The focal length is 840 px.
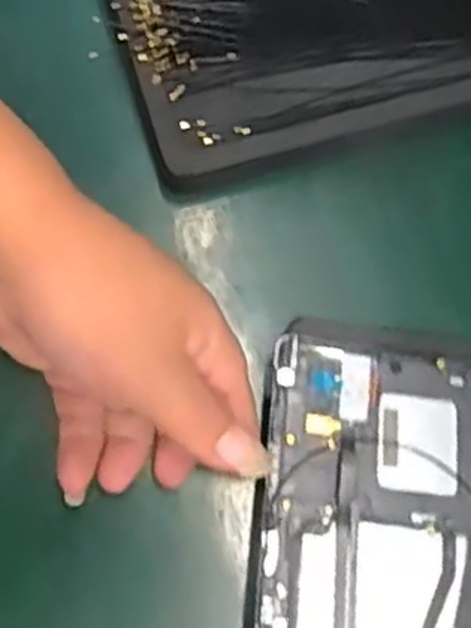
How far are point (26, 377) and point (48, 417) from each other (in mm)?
18

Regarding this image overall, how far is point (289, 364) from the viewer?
1.041 ft

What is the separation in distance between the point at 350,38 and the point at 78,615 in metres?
0.26

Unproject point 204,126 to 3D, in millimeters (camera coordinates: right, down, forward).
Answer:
(-13, -81, 353)

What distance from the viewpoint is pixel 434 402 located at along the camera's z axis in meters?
0.32

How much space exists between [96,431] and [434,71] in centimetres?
21.0

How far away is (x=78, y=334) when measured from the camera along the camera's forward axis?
0.28 m

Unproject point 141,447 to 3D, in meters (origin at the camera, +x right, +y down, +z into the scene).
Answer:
(-0.035, 0.047, 0.319)

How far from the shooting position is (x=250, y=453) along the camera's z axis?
302mm

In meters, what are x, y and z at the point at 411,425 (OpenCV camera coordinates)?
(0.062, 0.038, 0.321)

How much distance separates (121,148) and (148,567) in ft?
0.53

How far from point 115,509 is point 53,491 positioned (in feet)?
0.08

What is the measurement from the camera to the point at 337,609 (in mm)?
304

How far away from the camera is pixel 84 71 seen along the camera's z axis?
0.34 meters

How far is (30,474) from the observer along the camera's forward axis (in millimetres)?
333

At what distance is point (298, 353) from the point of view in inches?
12.56

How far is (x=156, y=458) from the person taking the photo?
324mm

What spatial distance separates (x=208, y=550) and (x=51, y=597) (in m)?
0.06
